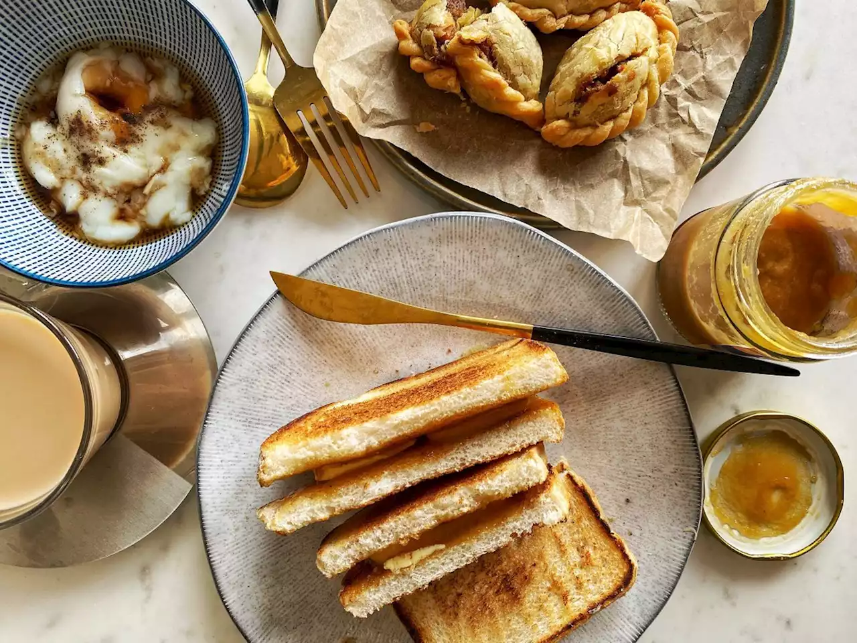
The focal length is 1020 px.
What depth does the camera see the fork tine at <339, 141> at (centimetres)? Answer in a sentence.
Seen from the camera, the fork tine at <339, 141> lies at a depth of 45.0 cm.
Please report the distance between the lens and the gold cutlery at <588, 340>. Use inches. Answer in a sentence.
The gold cutlery at <588, 340> lies at roughly 16.8 in from the camera.
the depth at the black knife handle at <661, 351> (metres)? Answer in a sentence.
The black knife handle at <661, 351> has a depth from the camera of 0.426 m.
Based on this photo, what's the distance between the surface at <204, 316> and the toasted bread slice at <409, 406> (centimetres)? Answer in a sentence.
From the surface at <204, 316> to the toasted bread slice at <409, 406> it is 12.1 cm.
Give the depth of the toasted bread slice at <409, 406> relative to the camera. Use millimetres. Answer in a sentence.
The depth of the toasted bread slice at <409, 406> is 396 mm.
